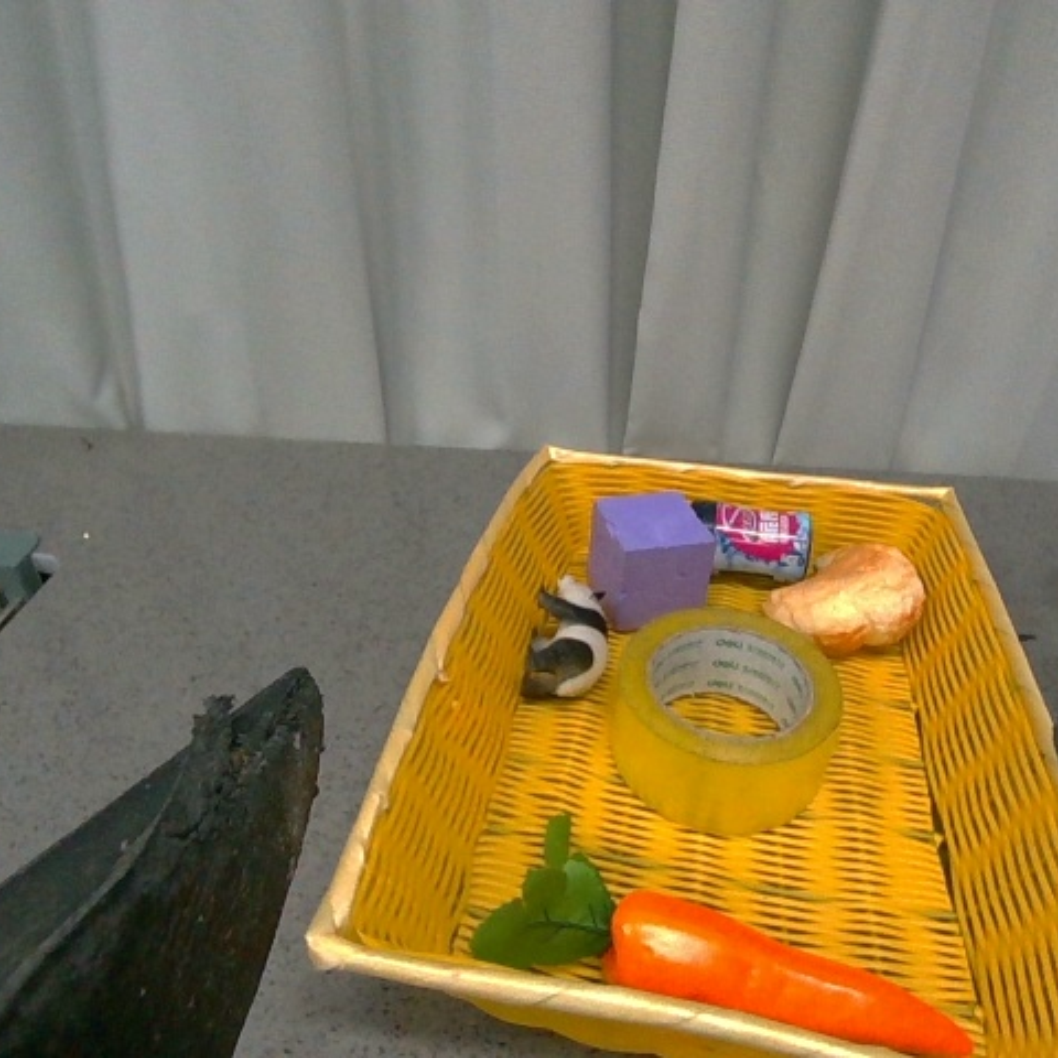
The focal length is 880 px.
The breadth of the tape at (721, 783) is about 0.102 m.
